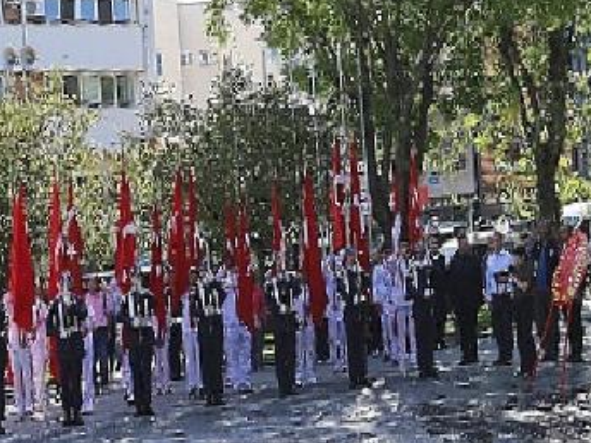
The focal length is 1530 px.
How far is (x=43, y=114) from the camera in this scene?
33.8m

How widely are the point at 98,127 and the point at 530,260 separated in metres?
34.4

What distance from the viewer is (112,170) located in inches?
1514

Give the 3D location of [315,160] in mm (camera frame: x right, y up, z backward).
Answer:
(482, 1487, -37327)

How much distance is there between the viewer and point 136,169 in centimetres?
4011

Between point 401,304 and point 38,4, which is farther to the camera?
point 38,4

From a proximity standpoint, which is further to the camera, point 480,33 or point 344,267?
point 480,33

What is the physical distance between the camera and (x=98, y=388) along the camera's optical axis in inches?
988

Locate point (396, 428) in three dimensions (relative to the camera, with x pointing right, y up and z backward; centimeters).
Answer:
(108, -222, -1637)

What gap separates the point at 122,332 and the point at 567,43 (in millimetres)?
20427

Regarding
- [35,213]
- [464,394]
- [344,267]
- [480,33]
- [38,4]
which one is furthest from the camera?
[38,4]

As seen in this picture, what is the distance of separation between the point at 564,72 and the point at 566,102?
1606mm

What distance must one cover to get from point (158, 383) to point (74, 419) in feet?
12.9

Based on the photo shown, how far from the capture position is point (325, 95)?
3618cm

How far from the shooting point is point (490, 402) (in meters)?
18.1

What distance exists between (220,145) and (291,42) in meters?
4.94

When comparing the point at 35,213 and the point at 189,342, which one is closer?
the point at 189,342

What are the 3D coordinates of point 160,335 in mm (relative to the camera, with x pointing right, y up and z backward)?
(-1944, -1647, -22092)

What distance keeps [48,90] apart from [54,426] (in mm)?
17692

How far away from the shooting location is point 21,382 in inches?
828

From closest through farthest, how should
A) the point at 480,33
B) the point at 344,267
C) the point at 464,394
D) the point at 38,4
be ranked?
1. the point at 464,394
2. the point at 344,267
3. the point at 480,33
4. the point at 38,4

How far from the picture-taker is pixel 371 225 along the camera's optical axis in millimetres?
34691

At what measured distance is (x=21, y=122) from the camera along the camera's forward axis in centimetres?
3253
